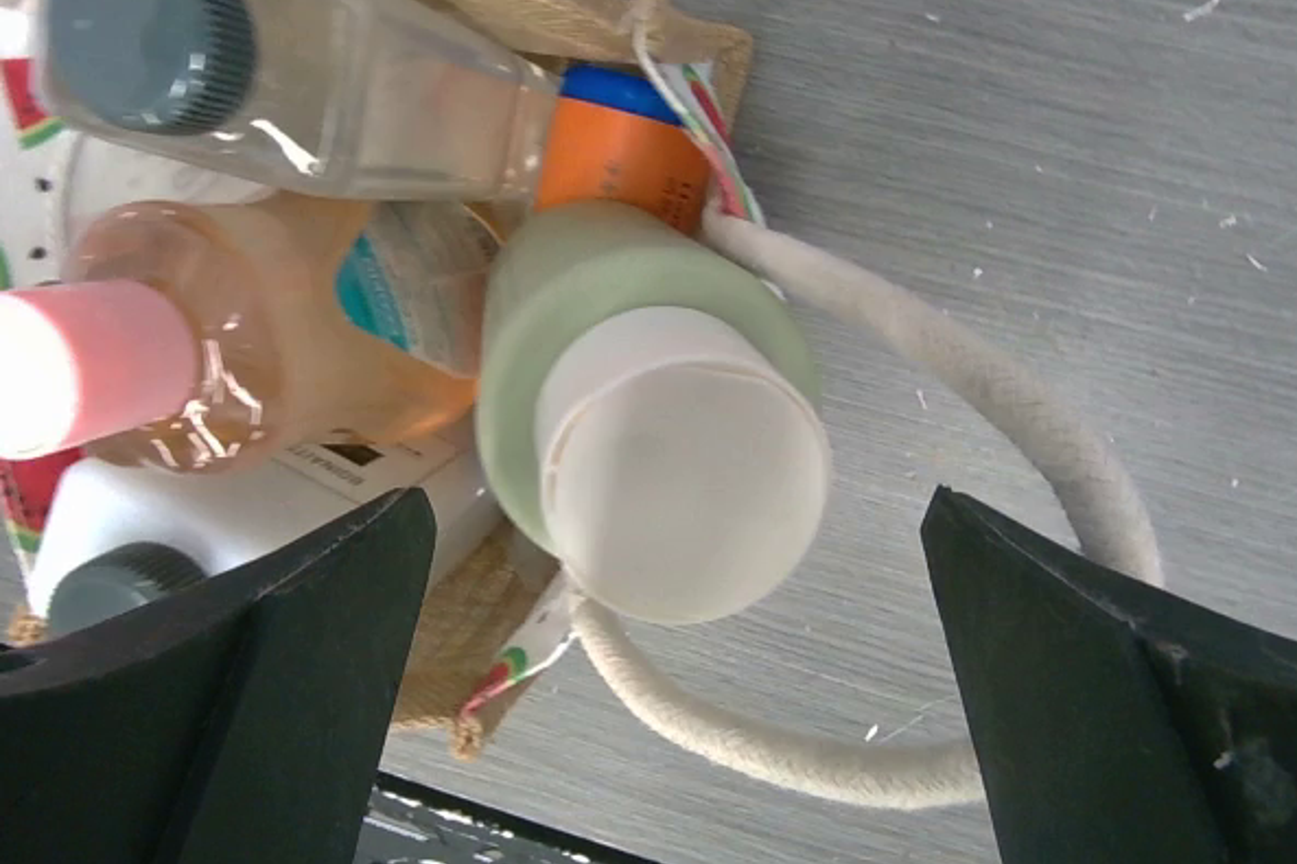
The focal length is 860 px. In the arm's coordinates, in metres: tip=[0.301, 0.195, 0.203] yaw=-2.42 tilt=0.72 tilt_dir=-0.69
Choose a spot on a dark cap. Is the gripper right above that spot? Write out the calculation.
Dark cap: at (154, 47)
Spot straight below the gripper: (675, 508)
Gap right in the image ≈ -0.097 m
Gap up in the image ≈ 0.081 m
Image right, in the arm's axes = (cos(yaw), sin(yaw)) = (cos(-2.42), sin(-2.42)) = (-0.751, -0.661)
Image up, in the arm's axes = (-sin(yaw), cos(yaw)) = (0.661, -0.751)
Move = gap right * image right + gap up * image up = -0.097 * (-0.751, -0.661) + 0.081 * (0.661, -0.751) = (0.126, 0.003) m
New position = tip + move = (0.301, 0.195) + (0.126, 0.003) = (0.427, 0.198) m
Length of the move = sqrt(0.126^2 + 0.003^2) = 0.126 m
Lined up (within 0.02 m)? 0.126 >= 0.02, so no
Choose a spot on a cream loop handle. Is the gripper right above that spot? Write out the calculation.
Cream loop handle: at (878, 777)
Spot straight below the gripper: (675, 508)
Gap right in the image ≈ 0.036 m
Gap up in the image ≈ -0.049 m
Image right, in the arm's axes = (cos(yaw), sin(yaw)) = (cos(-2.42), sin(-2.42)) = (-0.751, -0.661)
Image up, in the arm's axes = (-sin(yaw), cos(yaw)) = (0.661, -0.751)
Move = gap right * image right + gap up * image up = 0.036 * (-0.751, -0.661) + (-0.049) * (0.661, -0.751) = (-0.059, 0.013) m
New position = tip + move = (0.301, 0.195) + (-0.059, 0.013) = (0.242, 0.208) m
Length of the move = sqrt((-0.059)^2 + 0.013^2) = 0.060 m
Lined up (within 0.02 m)? 0.060 >= 0.02, so no
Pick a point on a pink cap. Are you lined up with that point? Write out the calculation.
Pink cap: at (99, 357)
Spot straight below the gripper: (675, 508)
Gap right in the image ≈ -0.103 m
Gap up in the image ≈ 0.025 m
Image right, in the arm's axes = (cos(yaw), sin(yaw)) = (cos(-2.42), sin(-2.42)) = (-0.751, -0.661)
Image up, in the arm's axes = (-sin(yaw), cos(yaw)) = (0.661, -0.751)
Move = gap right * image right + gap up * image up = -0.103 * (-0.751, -0.661) + 0.025 * (0.661, -0.751) = (0.094, 0.049) m
New position = tip + move = (0.301, 0.195) + (0.094, 0.049) = (0.395, 0.244) m
Length of the move = sqrt(0.094^2 + 0.049^2) = 0.106 m
Lined up (within 0.02 m)? 0.106 >= 0.02, so no
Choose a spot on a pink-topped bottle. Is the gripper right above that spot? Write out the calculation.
Pink-topped bottle: at (211, 340)
Spot straight below the gripper: (675, 508)
Gap right in the image ≈ -0.102 m
Gap up in the image ≈ 0.026 m
Image right, in the arm's axes = (cos(yaw), sin(yaw)) = (cos(-2.42), sin(-2.42)) = (-0.751, -0.661)
Image up, in the arm's axes = (-sin(yaw), cos(yaw)) = (0.661, -0.751)
Move = gap right * image right + gap up * image up = -0.102 * (-0.751, -0.661) + 0.026 * (0.661, -0.751) = (0.094, 0.048) m
New position = tip + move = (0.301, 0.195) + (0.094, 0.048) = (0.395, 0.243) m
Length of the move = sqrt(0.094^2 + 0.048^2) = 0.106 m
Lined up (within 0.02 m)? 0.106 >= 0.02, so no
